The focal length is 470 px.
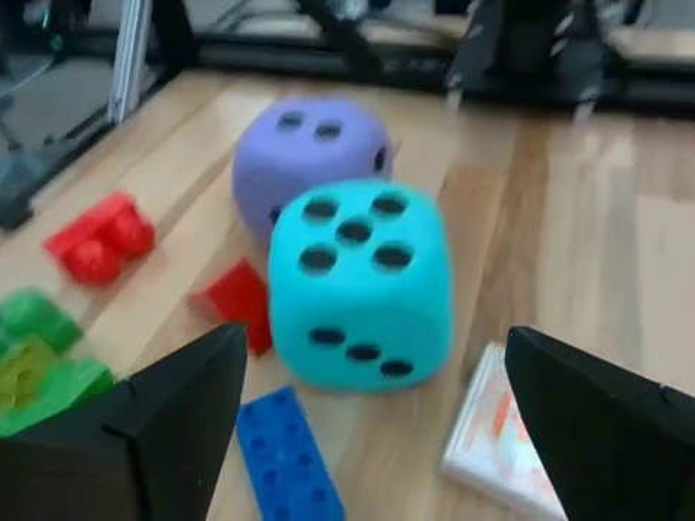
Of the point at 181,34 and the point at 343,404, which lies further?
the point at 181,34

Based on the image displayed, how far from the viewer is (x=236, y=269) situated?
26.6 centimetres

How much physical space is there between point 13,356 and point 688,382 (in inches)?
13.80

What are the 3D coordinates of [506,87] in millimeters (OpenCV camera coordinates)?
(136, -149, 408)

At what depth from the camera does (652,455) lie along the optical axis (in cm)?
6.5

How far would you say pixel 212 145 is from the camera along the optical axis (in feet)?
1.378

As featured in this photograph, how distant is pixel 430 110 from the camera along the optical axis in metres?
0.434

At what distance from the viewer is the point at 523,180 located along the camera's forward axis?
359mm

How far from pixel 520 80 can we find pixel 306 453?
1.180ft

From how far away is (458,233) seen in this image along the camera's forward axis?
324 mm

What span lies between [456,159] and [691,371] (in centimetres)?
21.3

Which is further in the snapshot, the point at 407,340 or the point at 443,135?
the point at 443,135

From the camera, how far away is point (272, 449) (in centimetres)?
21.0

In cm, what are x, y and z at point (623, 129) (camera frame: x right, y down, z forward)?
(22.7, -10.8, 39.3)

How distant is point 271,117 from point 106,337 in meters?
0.170

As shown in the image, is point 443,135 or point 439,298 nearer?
point 439,298

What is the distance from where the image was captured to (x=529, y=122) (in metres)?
0.409

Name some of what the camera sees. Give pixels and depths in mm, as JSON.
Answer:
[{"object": "purple die", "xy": [309, 157], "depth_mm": 266}, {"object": "red brick", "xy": [236, 301], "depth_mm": 263}, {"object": "teal die", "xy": [359, 284], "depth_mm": 197}]
